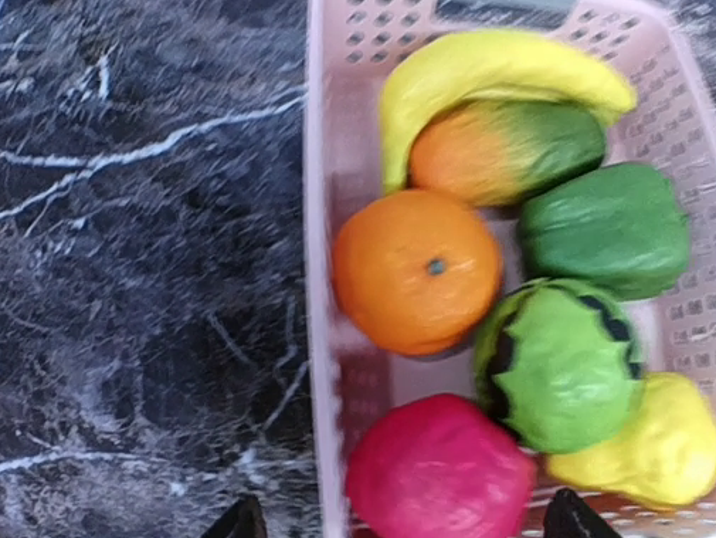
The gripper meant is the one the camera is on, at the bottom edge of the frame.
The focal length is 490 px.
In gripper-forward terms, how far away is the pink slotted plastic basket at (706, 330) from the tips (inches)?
5.0 in

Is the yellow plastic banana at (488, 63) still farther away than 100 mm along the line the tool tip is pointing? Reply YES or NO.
YES

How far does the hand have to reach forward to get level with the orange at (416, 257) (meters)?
0.113 m

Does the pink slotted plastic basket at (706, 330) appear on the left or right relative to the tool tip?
Right

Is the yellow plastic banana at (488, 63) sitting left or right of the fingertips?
Right

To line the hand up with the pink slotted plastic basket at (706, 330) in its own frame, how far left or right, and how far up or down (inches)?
Right 6.4 in, down 1.5 in

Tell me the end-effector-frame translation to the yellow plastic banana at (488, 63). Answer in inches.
Right 1.7 in, up 3.3 in, forward 7.3 in

